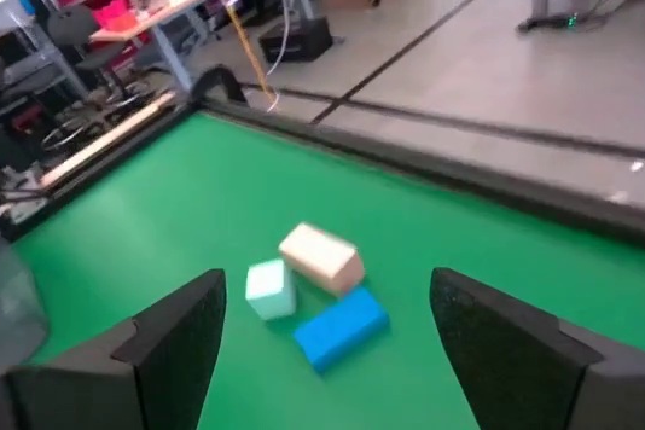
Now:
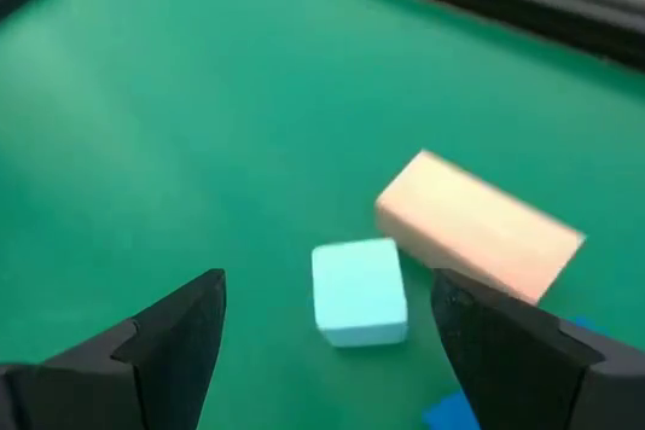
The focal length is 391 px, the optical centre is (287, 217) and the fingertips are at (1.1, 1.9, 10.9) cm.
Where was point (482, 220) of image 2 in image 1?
[319, 248]
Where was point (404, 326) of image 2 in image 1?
[292, 301]
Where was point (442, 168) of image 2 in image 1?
[308, 229]
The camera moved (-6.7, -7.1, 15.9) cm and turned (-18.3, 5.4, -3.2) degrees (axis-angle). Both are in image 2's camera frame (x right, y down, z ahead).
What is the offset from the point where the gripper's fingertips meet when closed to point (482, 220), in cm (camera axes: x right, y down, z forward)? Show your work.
In image 1: (319, 248)
Lens distortion: small
With the camera's turn undone = (319, 248) rotated by (18.3, -5.4, 3.2) degrees = (284, 122)
Parallax in x = 284 − 482 = -198 px
Pixels from centre = 284 − 287 = -3 px
Depth = (focal length × move right − pixels from centre × move ahead) ÷ parallax = (391 × (-6.7) − (-3) × 15.9) ÷ (-198) = (-2619.7 − (-47.7)) ÷ (-198) = -2572 ÷ (-198) = 13.0 cm
Right of the camera = (x − centre x) × depth ÷ focal length = (482 − 287) × 13.0 ÷ 391 = 6.5 cm
Down from the camera = (y − centre y) × depth ÷ focal length = (220 − 217) × 13.0 ÷ 391 = 0.1 cm
From the fingertips = (right, down, depth) − fingertips = (6.5, 0.1, 13.0) − (1.1, 1.9, 10.9) = (5.4, -1.8, 2.1) cm
Would the fingertips close on that exact spot? no
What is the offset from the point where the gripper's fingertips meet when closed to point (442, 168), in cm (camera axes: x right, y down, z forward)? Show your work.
In image 1: (308, 229)
Lens distortion: small
With the camera's turn undone = (308, 229) rotated by (18.3, -5.4, 3.2) degrees = (274, 101)
Parallax in x = 274 − 442 = -168 px
Pixels from centre = 274 − 287 = -13 px
Depth = (focal length × move right − pixels from centre × move ahead) ÷ parallax = (391 × (-6.7) − (-13) × 15.9) ÷ (-168) = (-2619.7 − (-206.7)) ÷ (-168) = -2413 ÷ (-168) = 14.4 cm
Right of the camera = (x − centre x) × depth ÷ focal length = (442 − 287) × 14.4 ÷ 391 = 5.7 cm
Down from the camera = (y − centre y) × depth ÷ focal length = (168 − 217) × 14.4 ÷ 391 = -1.8 cm
From the fingertips = (right, down, depth) − fingertips = (5.7, -1.8, 14.4) − (1.1, 1.9, 10.9) = (4.6, -3.7, 3.5) cm
Would the fingertips close on that exact spot? no
